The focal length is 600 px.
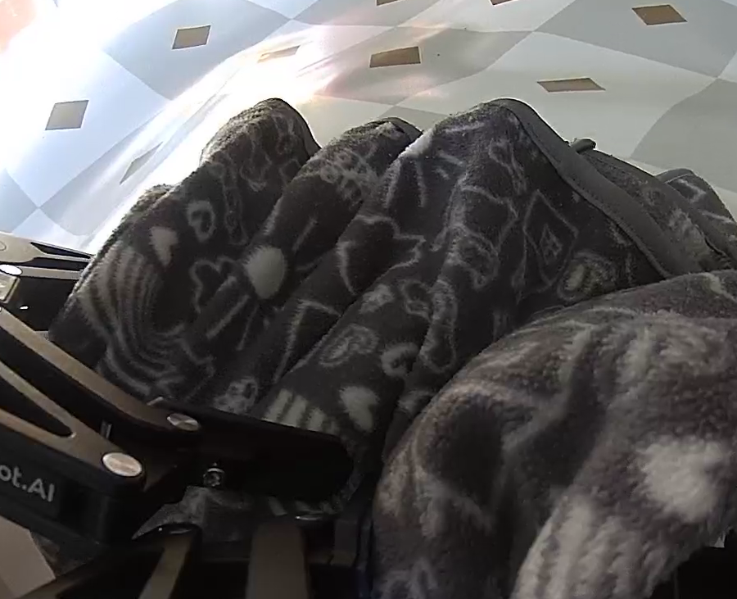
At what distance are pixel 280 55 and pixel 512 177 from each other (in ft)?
1.71

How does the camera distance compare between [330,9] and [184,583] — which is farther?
[330,9]

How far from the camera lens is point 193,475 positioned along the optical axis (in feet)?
0.38

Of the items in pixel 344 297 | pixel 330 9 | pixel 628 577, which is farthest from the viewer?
pixel 330 9

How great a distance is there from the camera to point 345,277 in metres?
0.17

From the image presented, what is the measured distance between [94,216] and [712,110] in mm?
481

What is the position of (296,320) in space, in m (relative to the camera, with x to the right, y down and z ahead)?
(-0.020, 0.006, 0.166)

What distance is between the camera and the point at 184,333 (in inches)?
6.53

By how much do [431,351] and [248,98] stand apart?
0.42 metres

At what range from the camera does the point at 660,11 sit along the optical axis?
1.586ft

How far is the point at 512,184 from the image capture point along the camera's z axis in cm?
15.1

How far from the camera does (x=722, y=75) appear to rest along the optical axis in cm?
39.8

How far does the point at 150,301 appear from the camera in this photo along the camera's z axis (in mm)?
162

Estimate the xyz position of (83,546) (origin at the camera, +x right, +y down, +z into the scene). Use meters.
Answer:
(-0.050, 0.040, 0.091)

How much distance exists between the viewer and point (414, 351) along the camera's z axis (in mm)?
152

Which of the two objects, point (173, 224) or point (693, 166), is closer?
point (173, 224)

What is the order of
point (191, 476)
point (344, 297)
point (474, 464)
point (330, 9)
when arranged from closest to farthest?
point (474, 464) → point (191, 476) → point (344, 297) → point (330, 9)

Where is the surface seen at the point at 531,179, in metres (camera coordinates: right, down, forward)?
(0.041, -0.032, 0.152)

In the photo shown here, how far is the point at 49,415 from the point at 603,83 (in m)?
0.41

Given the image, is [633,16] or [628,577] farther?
[633,16]

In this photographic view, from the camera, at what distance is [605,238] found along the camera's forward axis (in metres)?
0.14

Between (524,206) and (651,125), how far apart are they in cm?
22.5

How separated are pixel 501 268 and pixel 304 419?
62 mm
